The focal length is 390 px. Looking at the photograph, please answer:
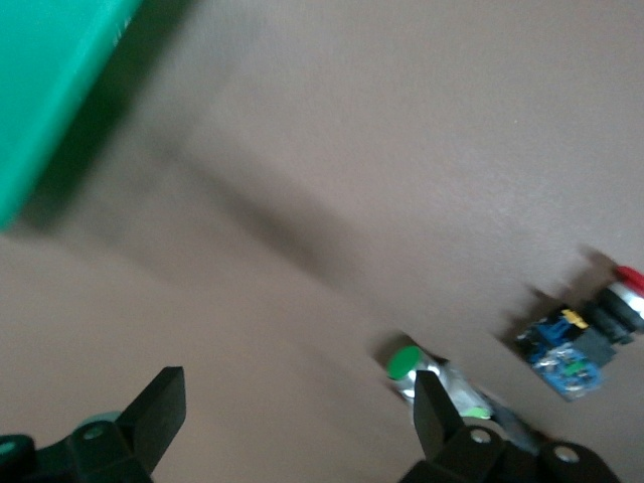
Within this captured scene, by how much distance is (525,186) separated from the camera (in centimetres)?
21.2

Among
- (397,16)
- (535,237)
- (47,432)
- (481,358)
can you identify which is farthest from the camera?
(47,432)

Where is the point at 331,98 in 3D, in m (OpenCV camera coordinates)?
(0.003, -0.077, 0.203)

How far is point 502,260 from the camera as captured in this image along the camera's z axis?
0.224 m

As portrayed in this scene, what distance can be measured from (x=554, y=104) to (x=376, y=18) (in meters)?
0.101

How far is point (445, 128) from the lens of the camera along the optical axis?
0.672ft

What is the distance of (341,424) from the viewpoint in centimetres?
26.2

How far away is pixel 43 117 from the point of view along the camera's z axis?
0.597ft

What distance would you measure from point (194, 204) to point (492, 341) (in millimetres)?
196

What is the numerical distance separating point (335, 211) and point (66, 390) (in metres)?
0.220

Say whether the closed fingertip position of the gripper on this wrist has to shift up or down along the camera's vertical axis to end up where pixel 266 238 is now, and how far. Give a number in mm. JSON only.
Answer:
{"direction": "up", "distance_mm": 66}

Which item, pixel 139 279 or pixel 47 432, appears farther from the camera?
pixel 47 432

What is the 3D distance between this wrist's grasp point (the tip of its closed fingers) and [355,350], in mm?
86

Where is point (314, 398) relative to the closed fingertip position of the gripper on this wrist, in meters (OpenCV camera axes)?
(0.003, 0.039, 0.092)

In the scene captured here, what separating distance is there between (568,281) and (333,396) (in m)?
0.160

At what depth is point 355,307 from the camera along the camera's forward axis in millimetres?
236

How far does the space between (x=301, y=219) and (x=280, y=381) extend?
4.30 inches

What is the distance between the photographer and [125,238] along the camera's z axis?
0.752ft

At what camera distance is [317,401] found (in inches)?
10.11

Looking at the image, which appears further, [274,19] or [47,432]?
[47,432]

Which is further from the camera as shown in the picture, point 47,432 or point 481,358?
point 47,432

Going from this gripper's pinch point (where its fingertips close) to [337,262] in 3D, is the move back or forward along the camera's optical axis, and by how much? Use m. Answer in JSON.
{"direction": "forward", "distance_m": 0.064}

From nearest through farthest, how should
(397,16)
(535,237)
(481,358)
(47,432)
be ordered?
1. (397,16)
2. (535,237)
3. (481,358)
4. (47,432)

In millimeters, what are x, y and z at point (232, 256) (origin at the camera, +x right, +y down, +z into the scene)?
(-54, 6, 230)

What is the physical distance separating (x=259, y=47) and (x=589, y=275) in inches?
8.76

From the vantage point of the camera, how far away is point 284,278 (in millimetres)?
233

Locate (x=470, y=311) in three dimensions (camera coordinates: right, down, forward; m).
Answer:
(0.087, 0.039, 0.234)
